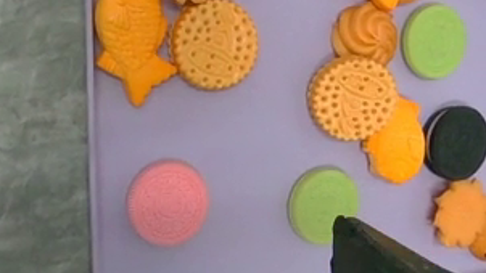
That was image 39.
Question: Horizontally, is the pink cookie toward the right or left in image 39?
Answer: left

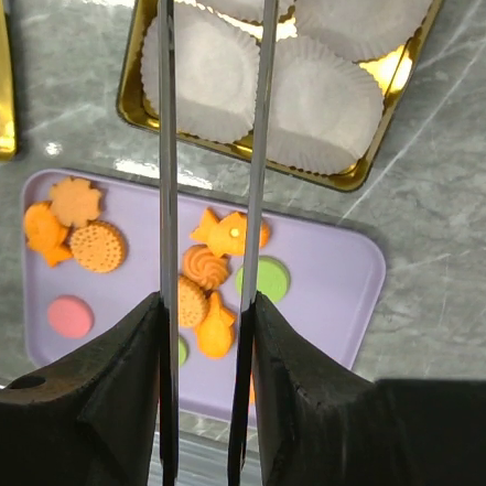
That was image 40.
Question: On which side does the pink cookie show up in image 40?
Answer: left

